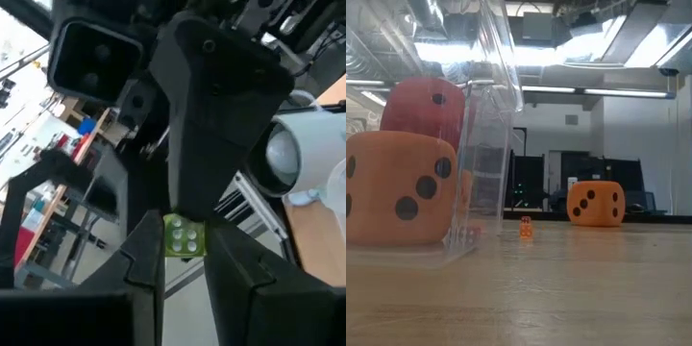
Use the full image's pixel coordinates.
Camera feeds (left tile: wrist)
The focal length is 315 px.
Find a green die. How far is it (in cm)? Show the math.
Location: (184, 236)
Endpoints: (184, 217), (184, 258)
Apparent size = 258 - 217 = 41 px
Physical size ~ 1.3 cm
Distance from the camera = focal length * physical size / apparent size = 315 * 1.3 / 41 = 10.0 cm
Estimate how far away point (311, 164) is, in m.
0.37
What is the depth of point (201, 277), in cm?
220.9
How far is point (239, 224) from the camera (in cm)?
67.5
